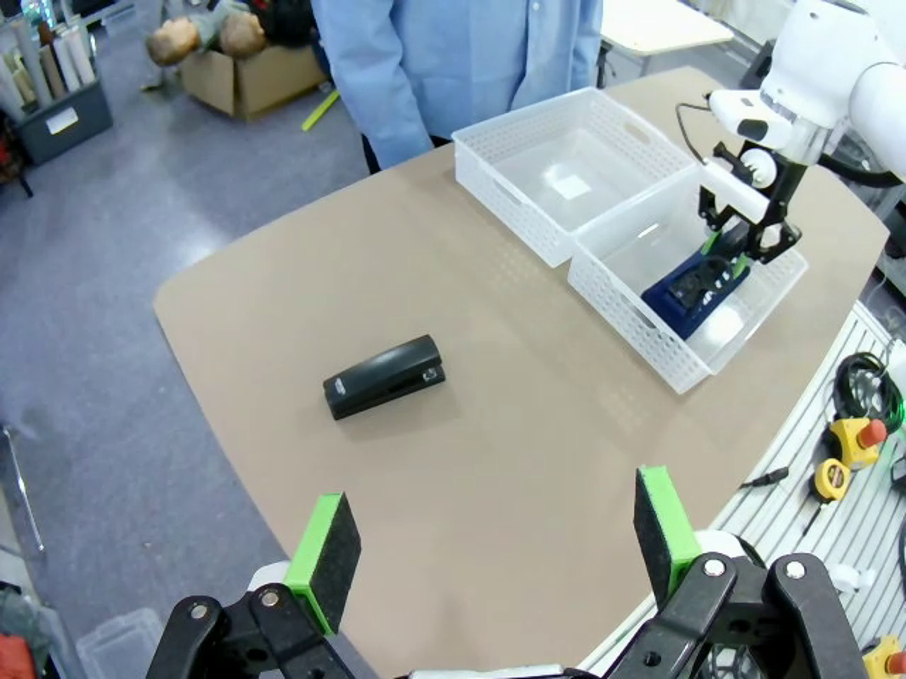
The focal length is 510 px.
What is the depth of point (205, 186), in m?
1.912
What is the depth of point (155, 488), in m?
1.278
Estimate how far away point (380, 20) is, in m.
0.577
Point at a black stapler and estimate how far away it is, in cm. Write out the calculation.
Position in the image: (406, 368)
Opposite edges: (326, 398), (439, 356)
Size in the image = sqrt((439 - 326)^2 + (398 - 356)^2) = 121 px
Physical size: about 11.4 cm
Distance from the camera = focal length * physical size / size in the image = 510 * 11.4 / 121 = 48.0 cm
